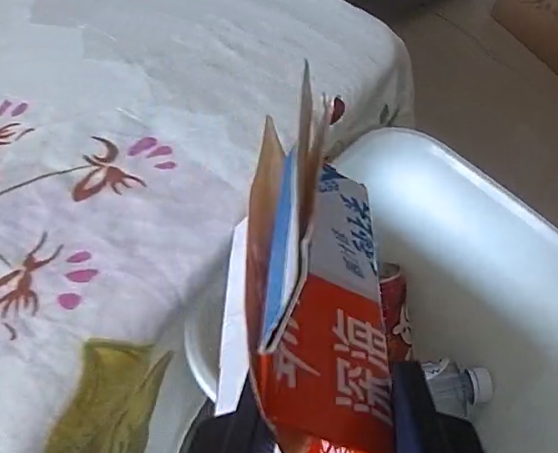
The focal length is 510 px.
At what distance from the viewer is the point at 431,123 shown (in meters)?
0.733

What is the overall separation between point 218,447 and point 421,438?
0.037 metres

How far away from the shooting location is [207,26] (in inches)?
11.44

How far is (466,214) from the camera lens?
13.38 inches

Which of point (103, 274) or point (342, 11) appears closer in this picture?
point (103, 274)

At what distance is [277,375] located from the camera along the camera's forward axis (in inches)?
4.01

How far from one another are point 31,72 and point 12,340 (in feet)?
0.509

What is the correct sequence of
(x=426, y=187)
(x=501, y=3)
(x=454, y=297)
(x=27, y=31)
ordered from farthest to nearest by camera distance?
(x=501, y=3)
(x=454, y=297)
(x=426, y=187)
(x=27, y=31)

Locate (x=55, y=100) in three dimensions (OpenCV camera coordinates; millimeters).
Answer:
(-115, -64, 240)

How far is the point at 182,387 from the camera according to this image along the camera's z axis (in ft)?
0.956

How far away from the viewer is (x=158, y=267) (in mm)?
194

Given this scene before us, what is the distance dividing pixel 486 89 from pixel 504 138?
0.379ft

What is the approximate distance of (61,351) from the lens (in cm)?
16.8

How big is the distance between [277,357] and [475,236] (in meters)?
0.278

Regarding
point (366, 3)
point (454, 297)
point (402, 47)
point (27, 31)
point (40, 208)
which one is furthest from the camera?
point (366, 3)

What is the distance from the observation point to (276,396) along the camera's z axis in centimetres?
9.8

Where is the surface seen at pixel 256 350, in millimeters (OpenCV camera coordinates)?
(-5, 25, 102)

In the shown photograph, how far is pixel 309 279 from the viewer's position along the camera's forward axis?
0.433ft

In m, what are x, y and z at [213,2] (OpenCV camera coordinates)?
(-0.044, -0.143, 0.307)

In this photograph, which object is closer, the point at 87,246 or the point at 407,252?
the point at 87,246

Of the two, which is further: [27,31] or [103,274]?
[27,31]

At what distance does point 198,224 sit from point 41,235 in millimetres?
66

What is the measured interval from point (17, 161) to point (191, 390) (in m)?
0.172
